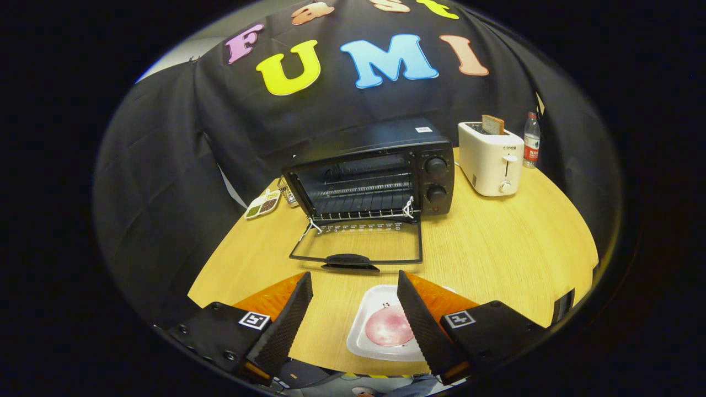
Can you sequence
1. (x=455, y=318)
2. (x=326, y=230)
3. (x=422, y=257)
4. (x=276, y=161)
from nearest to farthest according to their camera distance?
(x=455, y=318) → (x=422, y=257) → (x=326, y=230) → (x=276, y=161)

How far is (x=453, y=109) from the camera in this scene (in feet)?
1.934

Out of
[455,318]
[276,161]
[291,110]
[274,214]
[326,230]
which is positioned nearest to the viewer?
[455,318]

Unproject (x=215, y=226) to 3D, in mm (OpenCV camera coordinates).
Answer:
(-793, 136, 772)

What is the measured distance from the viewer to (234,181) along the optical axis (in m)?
0.903

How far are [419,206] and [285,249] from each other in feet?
1.114

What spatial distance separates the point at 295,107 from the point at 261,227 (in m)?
0.593

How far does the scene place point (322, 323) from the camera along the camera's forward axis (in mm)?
238

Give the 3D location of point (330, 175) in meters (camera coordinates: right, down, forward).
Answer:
(-0.083, -0.105, 0.527)

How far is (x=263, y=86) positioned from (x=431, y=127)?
2.601ft

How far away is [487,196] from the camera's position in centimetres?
35.5

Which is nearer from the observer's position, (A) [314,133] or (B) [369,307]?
(B) [369,307]

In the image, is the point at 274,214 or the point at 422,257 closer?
the point at 422,257

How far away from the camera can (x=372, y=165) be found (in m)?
0.541

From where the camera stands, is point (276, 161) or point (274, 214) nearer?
point (274, 214)

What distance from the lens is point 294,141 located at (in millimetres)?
757

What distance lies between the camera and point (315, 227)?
447mm

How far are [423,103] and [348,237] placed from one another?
0.670m

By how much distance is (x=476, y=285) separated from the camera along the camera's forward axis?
8.58 inches

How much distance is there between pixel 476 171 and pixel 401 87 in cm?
50.6

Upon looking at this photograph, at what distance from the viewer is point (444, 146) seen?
0.843 feet

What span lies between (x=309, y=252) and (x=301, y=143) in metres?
0.606

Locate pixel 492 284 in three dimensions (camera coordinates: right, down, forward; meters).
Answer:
(0.220, 0.148, 0.205)
